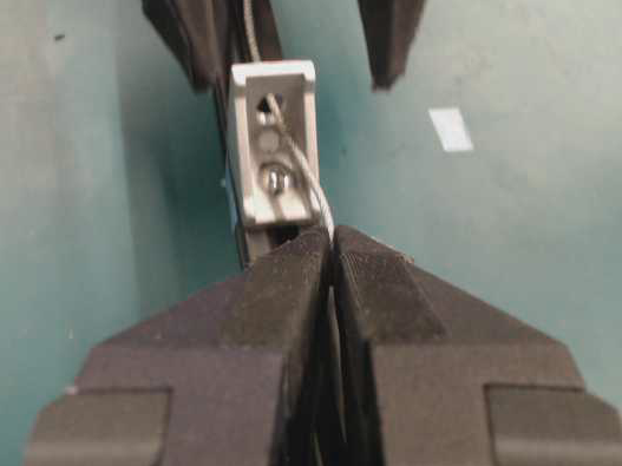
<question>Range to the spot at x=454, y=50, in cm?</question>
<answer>27.1 centimetres</answer>
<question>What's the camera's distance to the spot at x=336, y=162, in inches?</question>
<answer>9.3 inches</answer>
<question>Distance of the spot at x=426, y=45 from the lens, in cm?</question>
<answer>27.1 centimetres</answer>
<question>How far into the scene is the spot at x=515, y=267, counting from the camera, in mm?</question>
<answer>139 millimetres</answer>
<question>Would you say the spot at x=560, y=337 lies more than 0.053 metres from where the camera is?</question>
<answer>yes</answer>
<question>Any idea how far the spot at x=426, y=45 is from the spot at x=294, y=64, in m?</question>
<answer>0.116 metres</answer>
